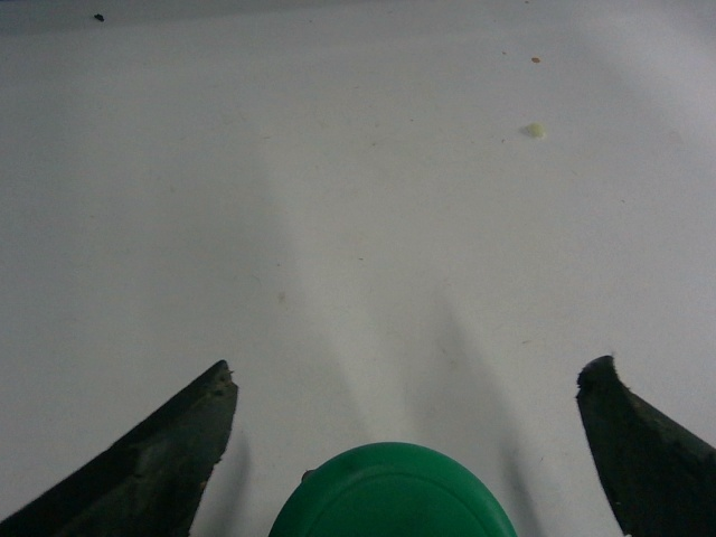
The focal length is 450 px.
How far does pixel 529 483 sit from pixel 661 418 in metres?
0.071

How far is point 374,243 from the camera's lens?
18.0cm

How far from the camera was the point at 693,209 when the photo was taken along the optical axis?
0.205 metres

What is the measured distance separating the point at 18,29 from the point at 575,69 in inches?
11.66

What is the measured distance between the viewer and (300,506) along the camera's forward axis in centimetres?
7.7

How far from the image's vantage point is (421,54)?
0.248 meters

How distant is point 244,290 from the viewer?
164 mm

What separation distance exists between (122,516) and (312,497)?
0.097 ft

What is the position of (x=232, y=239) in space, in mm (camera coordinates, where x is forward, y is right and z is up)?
(175, -52, 13)

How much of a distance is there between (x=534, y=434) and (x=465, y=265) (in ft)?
0.218

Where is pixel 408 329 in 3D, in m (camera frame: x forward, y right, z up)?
(0.162, 0.016, -0.020)

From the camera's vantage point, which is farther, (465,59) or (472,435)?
(465,59)

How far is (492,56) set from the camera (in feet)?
0.835

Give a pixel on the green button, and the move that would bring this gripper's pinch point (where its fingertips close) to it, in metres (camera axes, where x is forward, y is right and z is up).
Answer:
(392, 491), offset (-0.026, -0.005, -0.014)

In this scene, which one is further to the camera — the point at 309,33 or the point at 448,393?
the point at 309,33

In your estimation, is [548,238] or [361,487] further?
[548,238]

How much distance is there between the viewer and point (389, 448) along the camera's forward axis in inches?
3.21

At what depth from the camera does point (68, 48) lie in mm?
224
